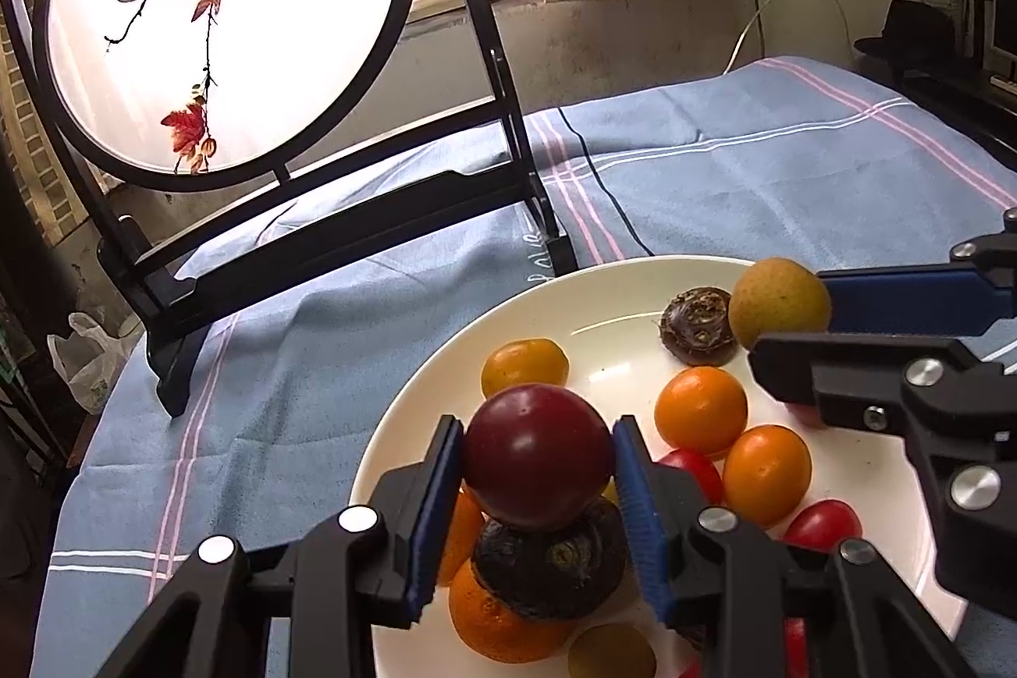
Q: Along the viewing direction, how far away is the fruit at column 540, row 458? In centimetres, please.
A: 10.2 centimetres
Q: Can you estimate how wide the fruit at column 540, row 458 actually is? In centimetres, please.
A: 3.5 centimetres
